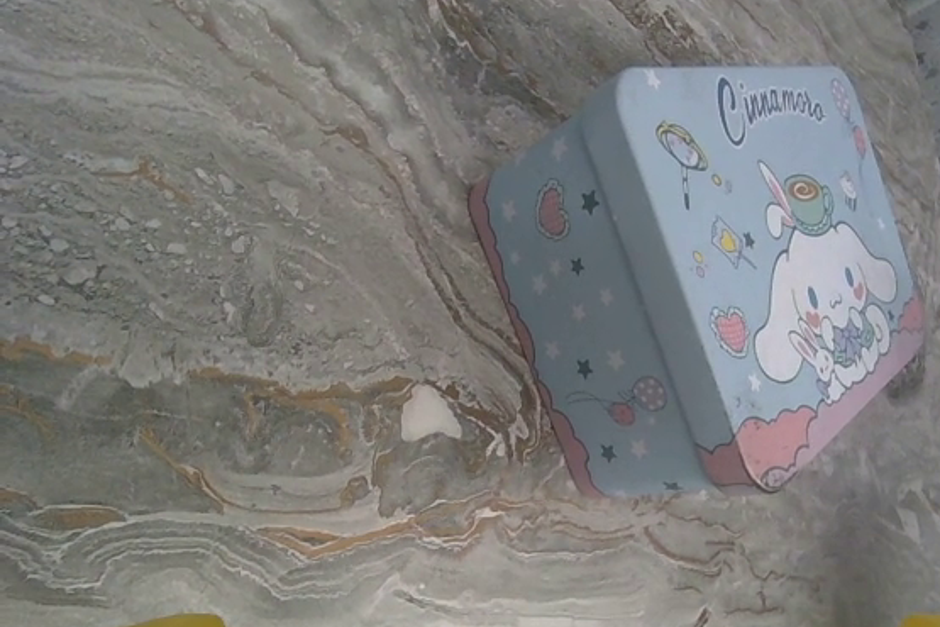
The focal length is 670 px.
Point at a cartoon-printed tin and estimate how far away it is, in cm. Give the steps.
Pixel: (695, 249)
Endpoints: (633, 70), (781, 483)
Size in pixels = √((781 − 633)² + (483 − 70)²) = 439 px
True size ≈ 12.5 cm
Depth = focal length × true size / size in pixels = 670 × 12.5 / 439 = 19.1 cm
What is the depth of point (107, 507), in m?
0.149
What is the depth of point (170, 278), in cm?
16.4
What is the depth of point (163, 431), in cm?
15.9
